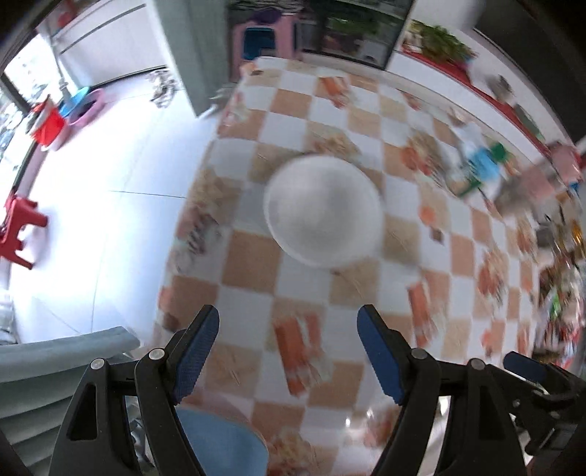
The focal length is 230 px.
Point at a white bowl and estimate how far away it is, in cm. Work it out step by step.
Pixel: (324, 208)
Opposite edges: (322, 155), (322, 268)
Apparent size = 268 − 155 = 113 px
True size ≈ 12.7 cm
Distance = focal length × true size ÷ apparent size = 230 × 12.7 ÷ 113 = 25.8 cm
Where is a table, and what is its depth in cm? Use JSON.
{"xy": [457, 256], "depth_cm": 27.5}
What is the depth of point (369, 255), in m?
0.269
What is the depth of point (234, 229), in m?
0.260
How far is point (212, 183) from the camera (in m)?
0.268
